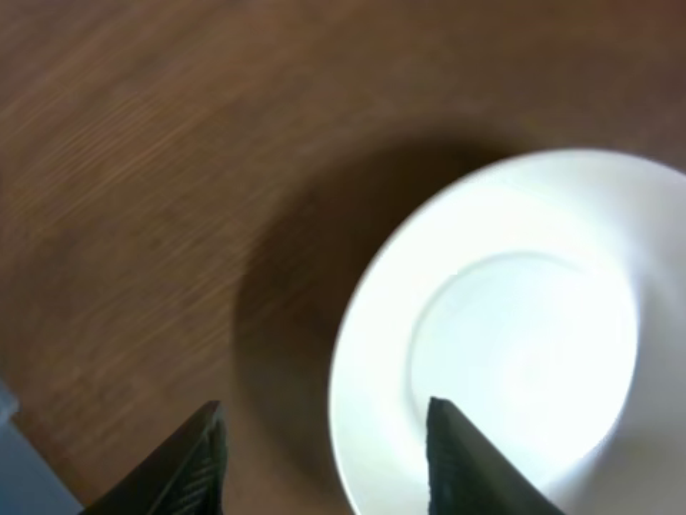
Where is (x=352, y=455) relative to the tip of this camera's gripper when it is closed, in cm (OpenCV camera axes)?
(1.0, 5.6, 11.7)

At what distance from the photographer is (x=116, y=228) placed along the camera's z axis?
22.0 cm

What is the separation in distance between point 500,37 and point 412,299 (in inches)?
5.45

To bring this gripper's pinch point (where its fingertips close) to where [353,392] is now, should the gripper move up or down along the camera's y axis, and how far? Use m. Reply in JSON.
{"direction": "down", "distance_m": 0.029}

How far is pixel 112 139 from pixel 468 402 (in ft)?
0.719

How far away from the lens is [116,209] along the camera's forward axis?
22.0 cm

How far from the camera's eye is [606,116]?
0.795ft

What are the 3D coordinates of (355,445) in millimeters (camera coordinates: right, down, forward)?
(5, 87, 215)

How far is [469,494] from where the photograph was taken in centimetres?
6.9

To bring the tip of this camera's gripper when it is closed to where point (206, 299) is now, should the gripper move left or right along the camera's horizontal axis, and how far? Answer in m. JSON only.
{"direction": "left", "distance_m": 0.062}

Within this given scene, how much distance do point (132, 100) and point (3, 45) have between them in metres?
0.067

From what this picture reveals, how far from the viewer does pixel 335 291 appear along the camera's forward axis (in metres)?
0.231

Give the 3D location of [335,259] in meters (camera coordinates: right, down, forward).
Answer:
(-0.004, 0.001, 0.231)

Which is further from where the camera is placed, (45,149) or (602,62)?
(602,62)

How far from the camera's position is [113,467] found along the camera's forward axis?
223mm

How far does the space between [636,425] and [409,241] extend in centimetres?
15.8

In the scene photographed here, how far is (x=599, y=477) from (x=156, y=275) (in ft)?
0.816

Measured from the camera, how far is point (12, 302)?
21.6 centimetres

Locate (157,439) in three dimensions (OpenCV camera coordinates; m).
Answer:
(-0.092, 0.091, 0.225)

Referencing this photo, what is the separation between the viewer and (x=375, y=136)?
231mm

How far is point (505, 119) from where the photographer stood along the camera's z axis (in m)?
0.237

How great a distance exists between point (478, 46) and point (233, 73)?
123mm

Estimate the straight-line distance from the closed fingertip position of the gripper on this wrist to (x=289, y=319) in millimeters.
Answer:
136
